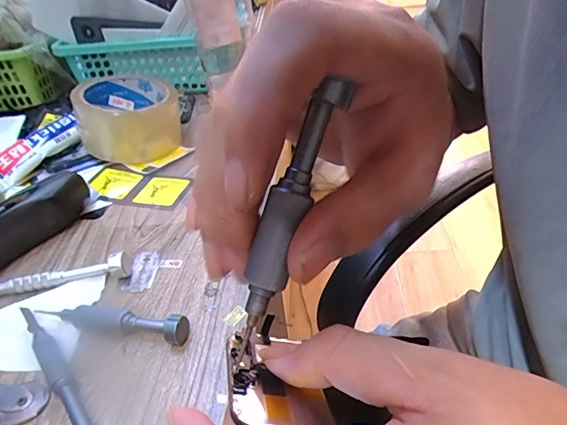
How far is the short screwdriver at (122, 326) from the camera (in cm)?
27.4
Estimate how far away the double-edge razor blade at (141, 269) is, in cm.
31.6
